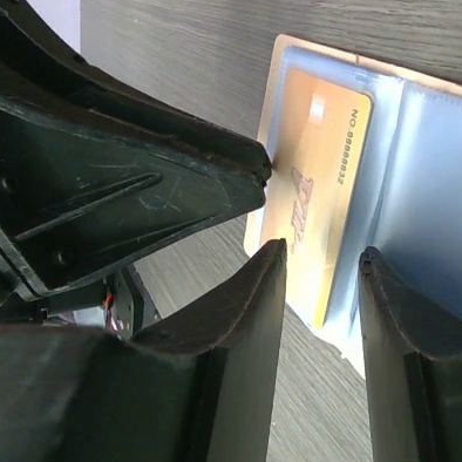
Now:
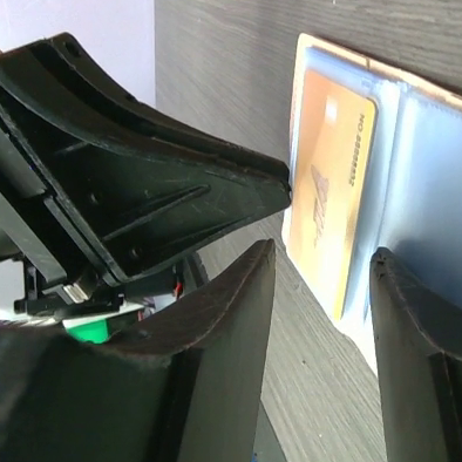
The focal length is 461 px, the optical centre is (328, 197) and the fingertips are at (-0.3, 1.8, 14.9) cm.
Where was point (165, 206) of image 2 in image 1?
[102, 199]
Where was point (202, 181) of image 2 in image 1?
[152, 168]
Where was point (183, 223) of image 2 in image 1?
[126, 222]
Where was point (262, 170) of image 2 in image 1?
[230, 158]
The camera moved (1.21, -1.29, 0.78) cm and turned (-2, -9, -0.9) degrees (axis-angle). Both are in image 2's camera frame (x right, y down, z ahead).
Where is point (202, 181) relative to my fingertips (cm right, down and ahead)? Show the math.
In image 1: (152, 168)
Lens distortion: small
With the camera's turn undone = (152, 168) rotated by (2, 9, 0.9) degrees = (231, 151)
Disparity in y = 151 - 181 = -30 px
Pixels from centre = 151 - 197 = -46 px
Depth = (focal length · move down - pixels from centre · move ahead) / disparity = (461 · (-1.29) - (-46) · 0.78) / (-30) = (-594.69 - (-35.88)) / (-30) = -558.81 / (-30) = 18.6 cm
Right of the camera = (x - centre x) · depth / focal length = (202 - 328) · 18.6 / 461 = -5.1 cm
Down from the camera = (y - centre y) · depth / focal length = (181 - 197) · 18.6 / 461 = -0.6 cm
Offset = (right, down, depth) - fingertips = (-5.1, -0.6, 18.6) - (-0.3, 1.8, 14.9) = (-4.8, -2.4, 3.7) cm
Between the fingers? no
